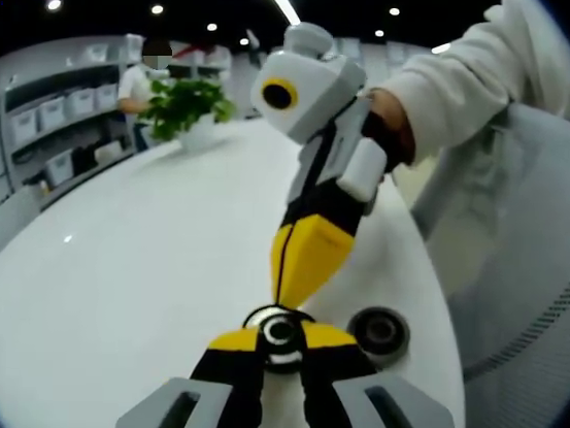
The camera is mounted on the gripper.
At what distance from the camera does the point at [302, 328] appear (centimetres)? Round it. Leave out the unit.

10

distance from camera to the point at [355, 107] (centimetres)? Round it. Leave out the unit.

12

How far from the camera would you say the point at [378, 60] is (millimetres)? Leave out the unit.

3715

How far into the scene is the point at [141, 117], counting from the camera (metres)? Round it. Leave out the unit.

0.59

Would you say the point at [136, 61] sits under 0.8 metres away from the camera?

no

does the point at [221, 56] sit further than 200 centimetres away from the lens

yes

